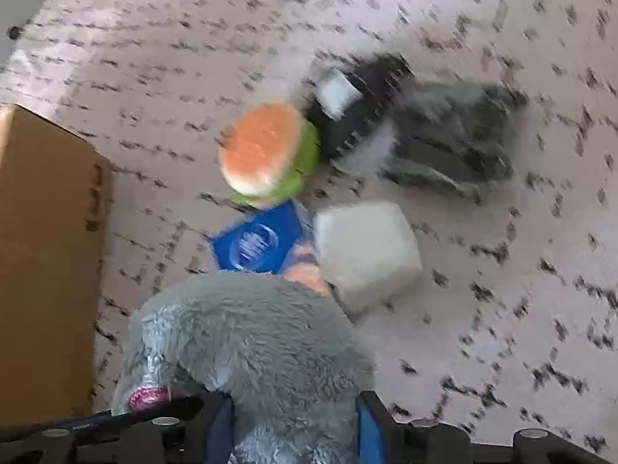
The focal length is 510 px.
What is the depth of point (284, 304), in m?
0.145
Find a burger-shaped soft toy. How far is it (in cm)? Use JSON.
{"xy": [268, 155], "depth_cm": 25.1}
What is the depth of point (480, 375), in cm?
21.5
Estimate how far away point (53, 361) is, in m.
0.280
